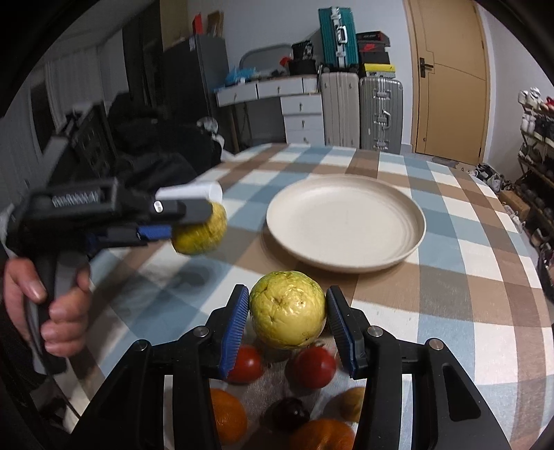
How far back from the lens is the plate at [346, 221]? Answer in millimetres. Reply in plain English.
The plate at [346, 221] appears at a camera distance of 263 mm.

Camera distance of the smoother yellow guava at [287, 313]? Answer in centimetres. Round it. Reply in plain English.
Along the camera's viewing axis, the smoother yellow guava at [287, 313] is 10 cm out.

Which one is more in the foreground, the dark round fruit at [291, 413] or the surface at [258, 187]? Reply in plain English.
Between the surface at [258, 187] and the dark round fruit at [291, 413], the nearer to the camera turns out to be the dark round fruit at [291, 413].

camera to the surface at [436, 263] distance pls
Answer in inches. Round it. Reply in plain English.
In camera coordinates, the surface at [436, 263] has a depth of 8 in.

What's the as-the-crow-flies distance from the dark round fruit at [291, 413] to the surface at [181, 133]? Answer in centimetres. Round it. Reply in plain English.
The direct distance between the dark round fruit at [291, 413] and the surface at [181, 133] works out to 89 cm.

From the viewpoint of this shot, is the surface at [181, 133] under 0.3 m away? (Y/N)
N

